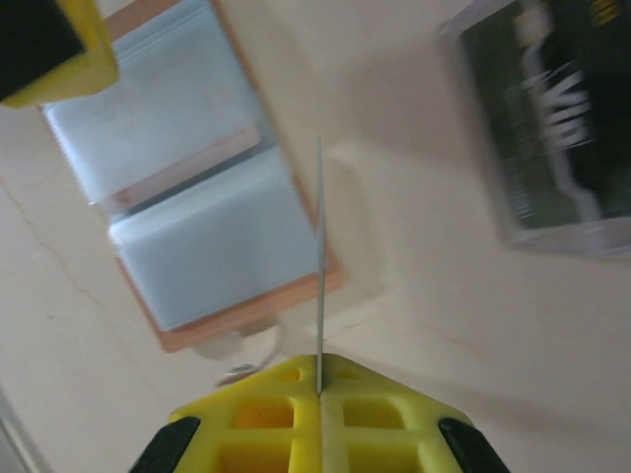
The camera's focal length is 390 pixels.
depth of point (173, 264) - 19 centimeters
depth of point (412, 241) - 19 centimeters
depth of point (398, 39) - 17 centimeters
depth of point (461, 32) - 16 centimeters
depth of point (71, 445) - 23 centimeters
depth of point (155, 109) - 18 centimeters
